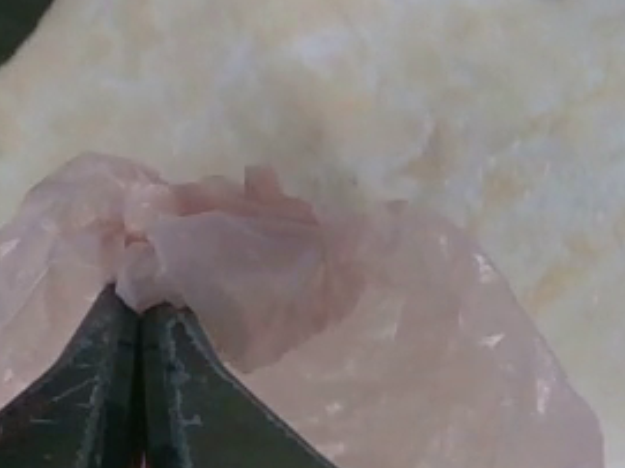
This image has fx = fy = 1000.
the spot at column 174, row 450 further from lens than the spot at column 545, row 289
=> no
Depth of the spot at column 400, row 19 from the viewer (cm)?
=> Estimated at 34.9 centimeters.
I need to know which of the spot at column 91, row 393 and the spot at column 26, row 116 is farther from the camera.
=> The more distant is the spot at column 26, row 116.
Can you measure the spot at column 153, row 44 to the spot at column 545, row 289 (cm)?
=> ~16.4 centimeters
how far the spot at column 400, row 19 from the spot at column 174, row 450
In cm, please.
=> Around 28.2 centimeters.
Now find how far the spot at column 464, row 79 is from the spot at column 26, row 116. In cm, please.
=> Roughly 16.7 centimeters in a straight line.
